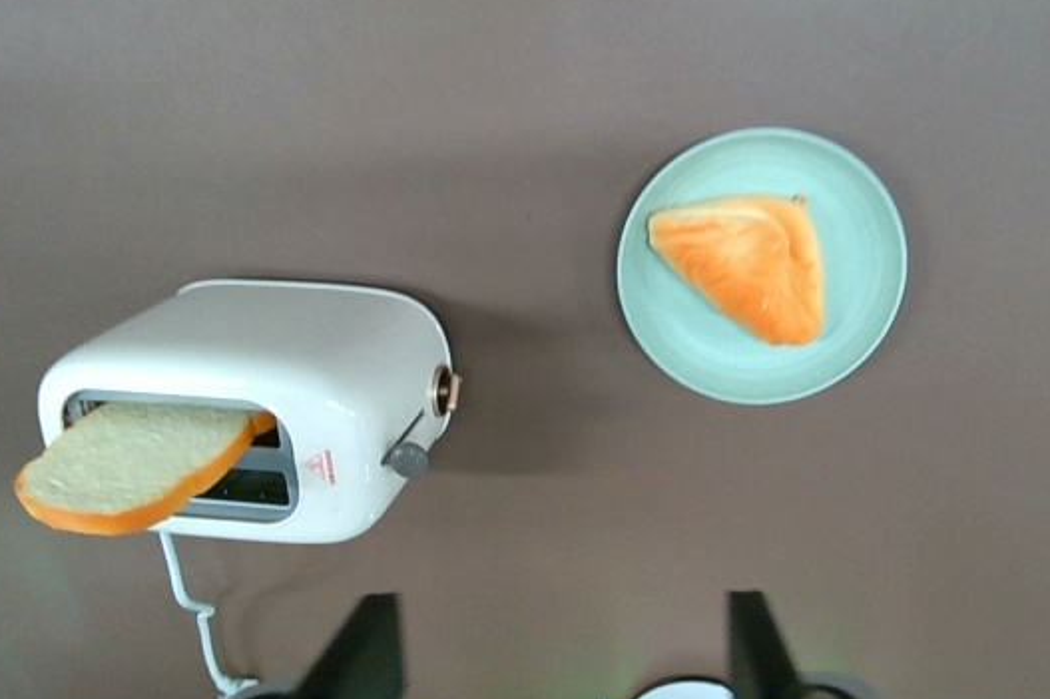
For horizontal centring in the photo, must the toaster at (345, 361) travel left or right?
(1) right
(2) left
(1) right
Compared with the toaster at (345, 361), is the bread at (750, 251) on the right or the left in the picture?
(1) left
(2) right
(2) right
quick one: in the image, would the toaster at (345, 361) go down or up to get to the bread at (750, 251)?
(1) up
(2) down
(1) up
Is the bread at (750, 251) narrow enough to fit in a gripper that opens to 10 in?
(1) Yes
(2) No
(1) Yes
